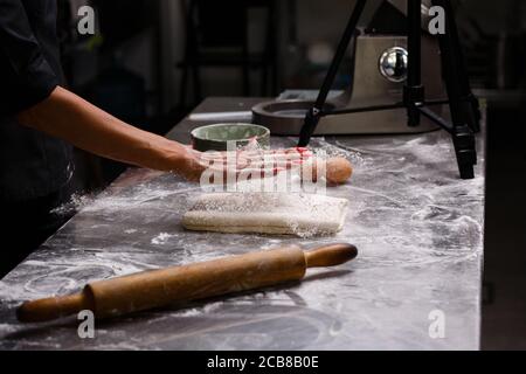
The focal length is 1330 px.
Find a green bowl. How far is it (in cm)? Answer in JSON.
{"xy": [229, 137], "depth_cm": 219.8}
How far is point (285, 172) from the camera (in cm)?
198.2
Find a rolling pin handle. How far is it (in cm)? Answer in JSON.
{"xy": [52, 307], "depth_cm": 154.5}
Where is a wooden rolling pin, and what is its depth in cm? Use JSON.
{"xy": [187, 282], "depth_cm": 160.3}
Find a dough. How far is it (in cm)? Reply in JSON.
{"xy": [267, 214], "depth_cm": 184.3}
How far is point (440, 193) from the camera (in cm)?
203.7
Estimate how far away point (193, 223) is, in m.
1.855
